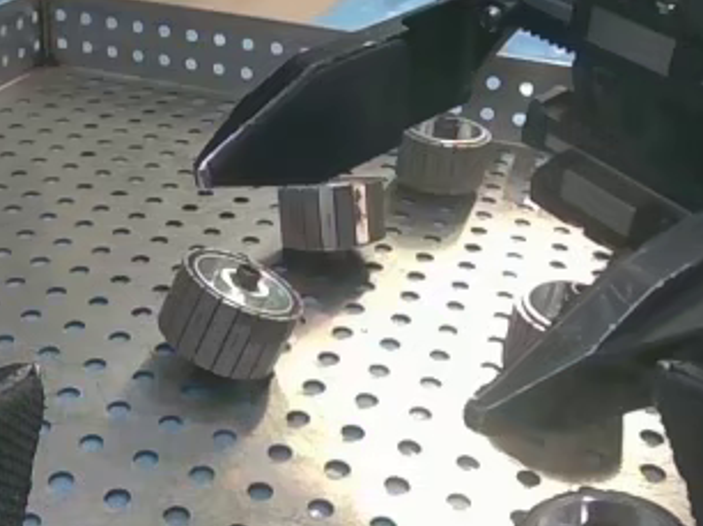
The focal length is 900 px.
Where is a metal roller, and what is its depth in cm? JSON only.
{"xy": [233, 311], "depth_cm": 24.0}
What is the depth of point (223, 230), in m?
0.332
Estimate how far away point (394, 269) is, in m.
0.312
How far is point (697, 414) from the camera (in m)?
0.094
